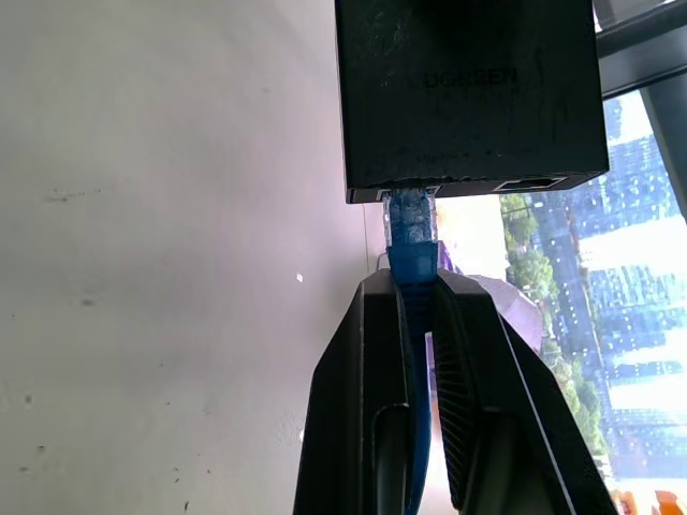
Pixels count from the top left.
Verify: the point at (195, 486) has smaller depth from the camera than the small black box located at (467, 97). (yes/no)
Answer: No
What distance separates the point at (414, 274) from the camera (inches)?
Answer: 3.4 in
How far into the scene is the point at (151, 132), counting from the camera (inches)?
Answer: 7.5 in
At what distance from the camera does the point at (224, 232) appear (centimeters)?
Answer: 21.8 cm
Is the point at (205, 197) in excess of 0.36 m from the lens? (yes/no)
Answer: No
